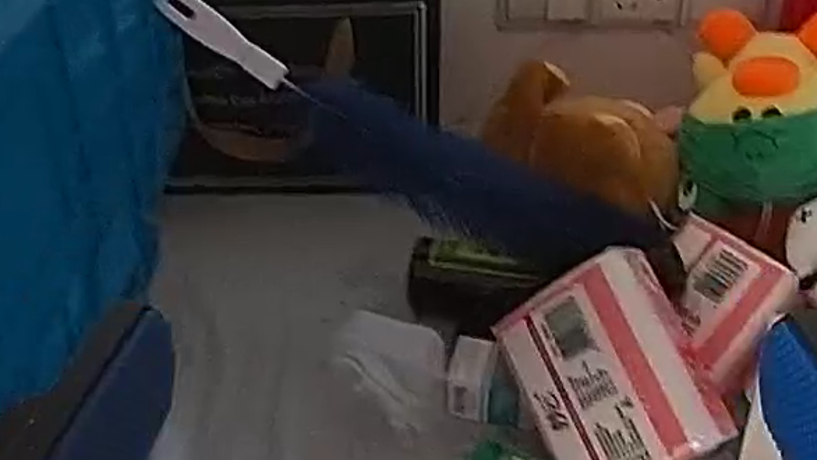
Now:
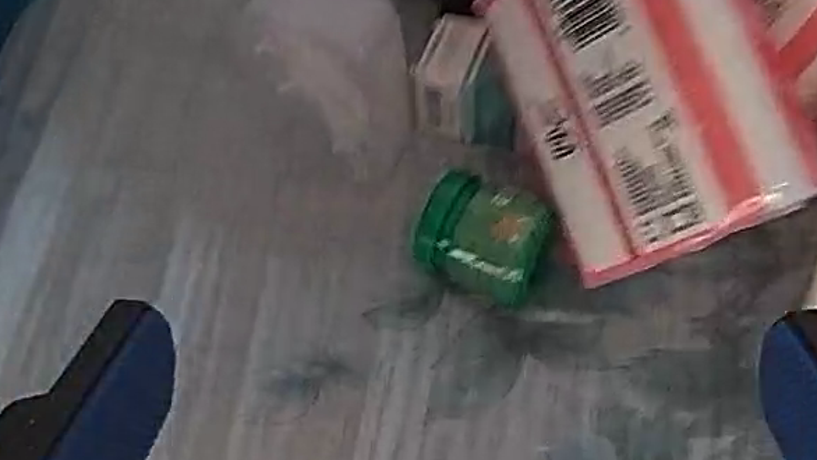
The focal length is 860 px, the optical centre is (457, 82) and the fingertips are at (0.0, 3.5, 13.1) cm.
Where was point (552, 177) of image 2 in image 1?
[551, 442]
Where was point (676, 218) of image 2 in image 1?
out of view
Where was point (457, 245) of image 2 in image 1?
out of view
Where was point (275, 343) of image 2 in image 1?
out of view
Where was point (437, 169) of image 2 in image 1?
[464, 441]
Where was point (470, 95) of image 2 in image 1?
[486, 391]
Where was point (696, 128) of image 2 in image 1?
[644, 406]
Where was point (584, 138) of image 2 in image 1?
[572, 416]
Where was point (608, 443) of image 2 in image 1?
out of view
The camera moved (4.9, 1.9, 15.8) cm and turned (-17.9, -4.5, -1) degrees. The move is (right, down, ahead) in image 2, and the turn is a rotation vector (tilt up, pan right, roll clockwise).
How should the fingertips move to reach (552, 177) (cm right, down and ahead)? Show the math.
In image 1: (551, 442)
Lens distortion: too large to triangulate
Depth ≈ 29.6 cm
Right of the camera = (x - centre x) · depth / focal length = (552 - 457) · 29.6 / 860 = 3.3 cm
Down from the camera = (y - centre y) · depth / focal length = (177 - 82) · 29.6 / 860 = 3.3 cm
Offset = (right, down, depth) - fingertips = (3.3, 3.3, 29.6) - (0.0, 3.5, 13.1) = (3.3, -0.2, 16.5) cm
Between the fingers? no
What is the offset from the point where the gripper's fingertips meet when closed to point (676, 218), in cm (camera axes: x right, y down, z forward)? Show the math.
In image 1: out of view, so can't triangulate
Depth ≈ 26.4 cm
Right of the camera ≈ 7.0 cm
Down from the camera ≈ 4.3 cm
Offset = (right, down, depth) - fingertips = (7.0, 4.3, 26.4) - (0.0, 3.5, 13.1) = (7.0, 0.8, 13.3) cm
Between the fingers? no
